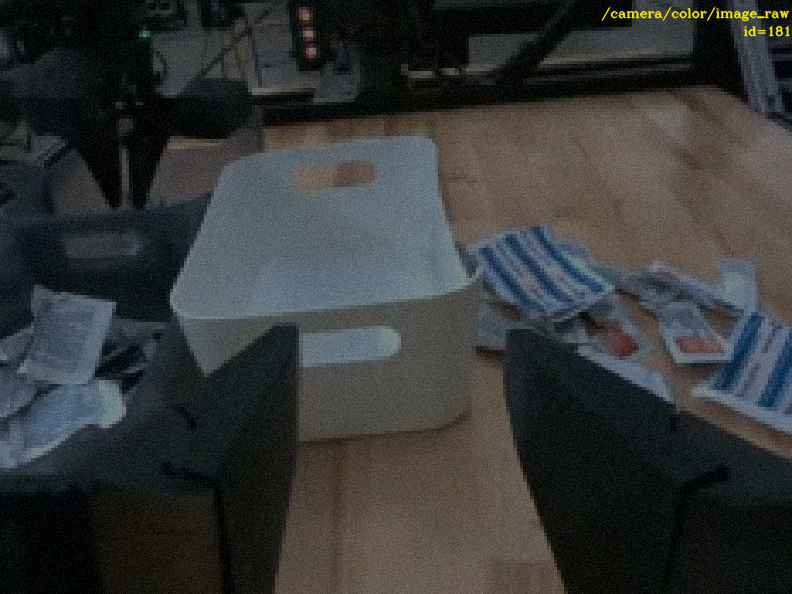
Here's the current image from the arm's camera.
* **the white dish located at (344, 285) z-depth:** 427 mm
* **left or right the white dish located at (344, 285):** left
